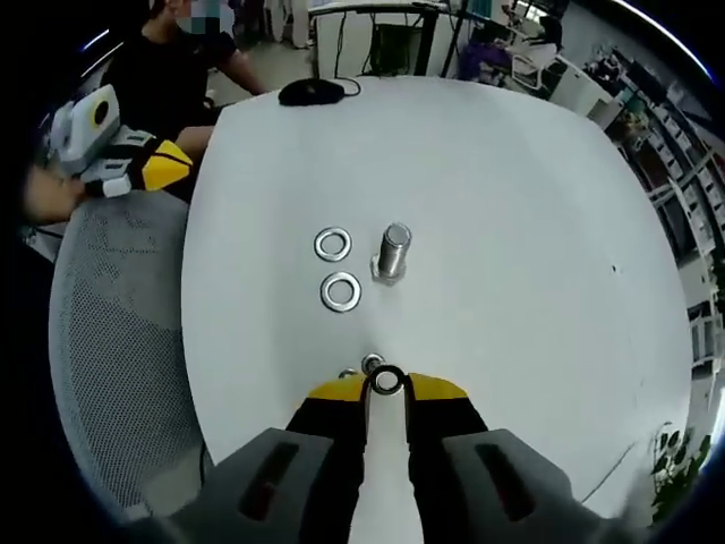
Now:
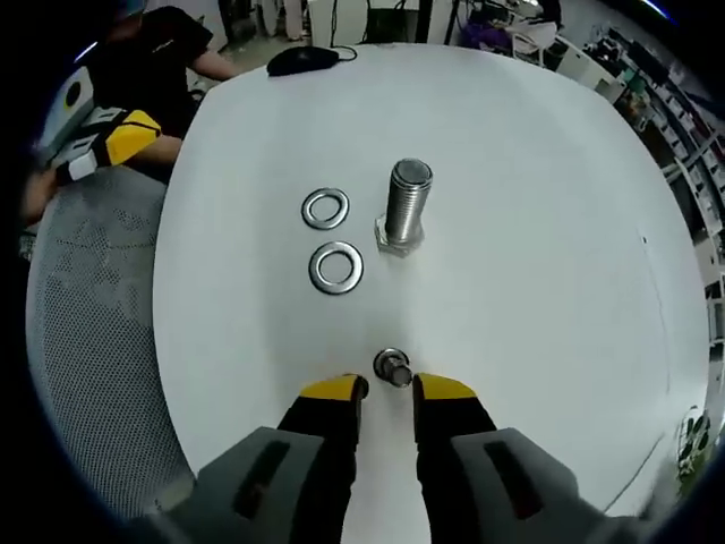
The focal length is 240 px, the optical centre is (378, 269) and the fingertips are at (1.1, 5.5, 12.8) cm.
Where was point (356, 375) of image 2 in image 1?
[364, 377]
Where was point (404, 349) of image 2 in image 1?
[387, 355]
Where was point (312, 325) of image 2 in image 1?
[320, 335]
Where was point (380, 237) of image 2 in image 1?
[373, 271]
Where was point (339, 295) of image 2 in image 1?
[342, 312]
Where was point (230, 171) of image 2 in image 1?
[249, 203]
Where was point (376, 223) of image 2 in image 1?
[372, 259]
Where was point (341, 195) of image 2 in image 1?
[345, 234]
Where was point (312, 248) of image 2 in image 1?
[322, 276]
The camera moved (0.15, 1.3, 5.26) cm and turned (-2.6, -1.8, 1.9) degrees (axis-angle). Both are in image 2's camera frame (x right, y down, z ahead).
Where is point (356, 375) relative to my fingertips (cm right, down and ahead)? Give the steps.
Match in image 1: (364, 377)
Lens distortion: too large to triangulate
Depth ≈ 10.4 cm
Right of the camera ≈ -1.0 cm
Down from the camera ≈ 5.0 cm
From the fingertips = (right, down, depth) - fingertips = (-1.0, 5.0, 10.4) - (1.1, 5.5, 12.8) = (-2.1, -0.5, -2.4) cm
Between the fingers? maybe
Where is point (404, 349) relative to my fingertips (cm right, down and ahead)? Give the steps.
Match in image 1: (387, 355)
Lens distortion: small
Without the rotation = (387, 355) rotated by (2.6, 1.8, -1.9) degrees = (397, 343)
Disparity in x = 397 - 404 = -7 px, too small to triangulate
Depth ≈ 14.1 cm
Right of the camera ≈ 1.6 cm
Down from the camera ≈ 4.9 cm
From the fingertips = (right, down, depth) - fingertips = (1.6, 4.9, 14.1) - (1.1, 5.5, 12.8) = (0.5, -0.6, 1.3) cm
Between the fingers? maybe
